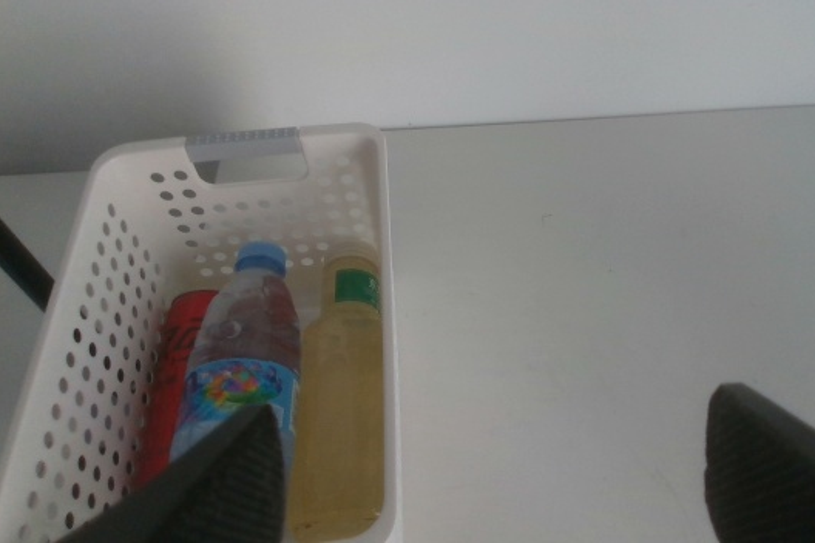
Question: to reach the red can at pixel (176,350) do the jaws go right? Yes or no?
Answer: no

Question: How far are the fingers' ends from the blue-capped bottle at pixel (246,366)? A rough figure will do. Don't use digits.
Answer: twenty-nine centimetres

